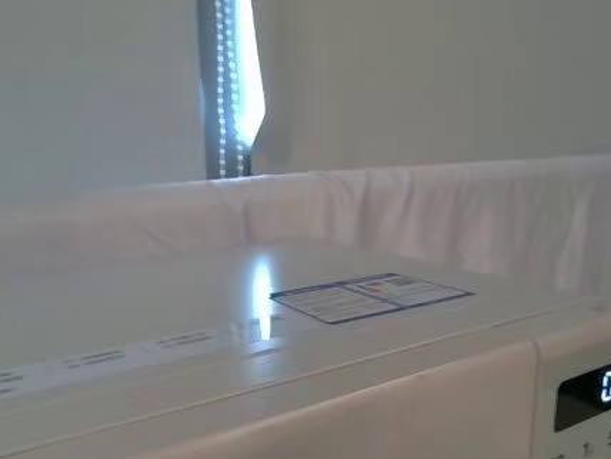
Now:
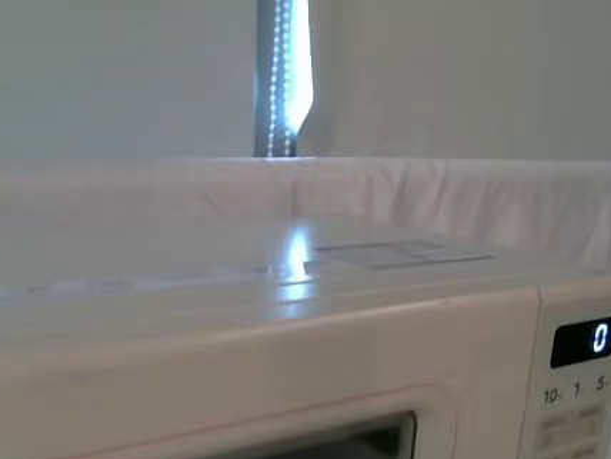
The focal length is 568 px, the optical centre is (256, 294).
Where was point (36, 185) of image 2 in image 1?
out of view
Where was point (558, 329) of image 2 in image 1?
[561, 386]
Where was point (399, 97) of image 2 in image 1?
[356, 101]
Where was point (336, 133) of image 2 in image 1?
[292, 143]
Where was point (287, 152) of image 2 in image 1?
[241, 168]
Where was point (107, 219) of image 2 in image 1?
[34, 265]
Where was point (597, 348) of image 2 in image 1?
[605, 399]
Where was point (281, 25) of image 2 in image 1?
[224, 32]
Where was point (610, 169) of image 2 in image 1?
[581, 164]
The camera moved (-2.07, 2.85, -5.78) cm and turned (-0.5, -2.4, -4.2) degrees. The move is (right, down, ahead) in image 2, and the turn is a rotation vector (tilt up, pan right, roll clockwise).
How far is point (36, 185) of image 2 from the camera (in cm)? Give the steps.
Match in image 1: out of view, so can't triangulate
Depth ≈ 48.1 cm
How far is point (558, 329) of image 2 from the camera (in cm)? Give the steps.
Match in image 1: (561, 386)
Lens distortion: small
Corrected for the turn = (561, 386) rotated by (0.5, 2.4, 4.2) degrees = (584, 406)
Disparity in y = 406 - 329 = 77 px
Pixels from centre = 406 - 294 = 112 px
Depth = (focal length × move down - pixels from centre × move ahead) / disparity = (568 × 2.85 - 112 × (-5.78)) / 77 = (1618.8 - (-647.36)) / 77 = 2266.16 / 77 = 29.4 cm
